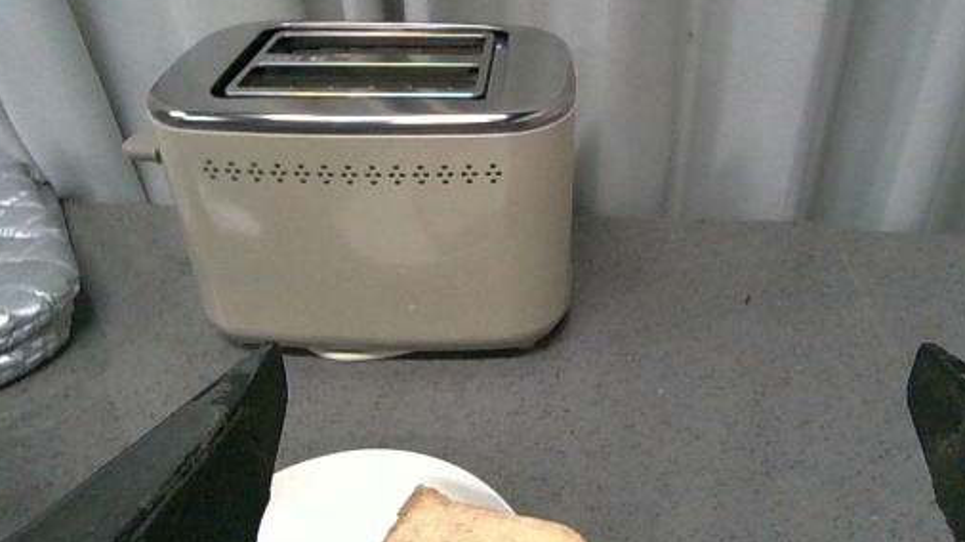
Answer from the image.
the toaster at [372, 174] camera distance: 0.42 m.
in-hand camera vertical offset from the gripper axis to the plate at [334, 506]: Down by 0.28 m.
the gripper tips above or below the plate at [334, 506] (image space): Above.
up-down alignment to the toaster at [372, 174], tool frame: Down by 0.13 m.
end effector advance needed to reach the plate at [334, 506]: 0.19 m.
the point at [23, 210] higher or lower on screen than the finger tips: Higher.
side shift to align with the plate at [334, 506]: Left by 0.11 m.
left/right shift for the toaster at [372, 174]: Left by 0.09 m.
